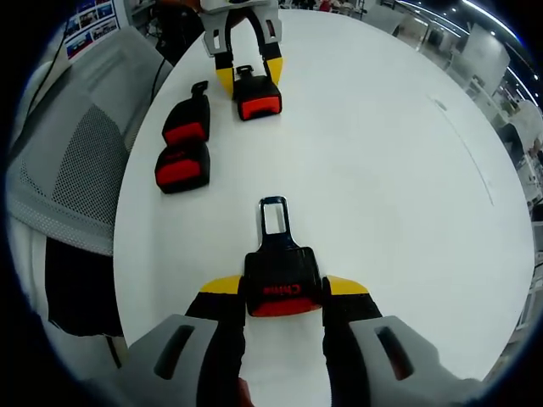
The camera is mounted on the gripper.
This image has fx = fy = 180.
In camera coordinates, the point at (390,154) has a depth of 18.2 centimeters.
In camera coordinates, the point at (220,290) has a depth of 8.7 centimeters.
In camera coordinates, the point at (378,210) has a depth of 15.2 centimeters.
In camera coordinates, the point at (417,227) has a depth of 14.5 centimeters.
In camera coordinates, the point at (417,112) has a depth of 22.9 centimeters.
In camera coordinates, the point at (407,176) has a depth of 17.0 centimeters.
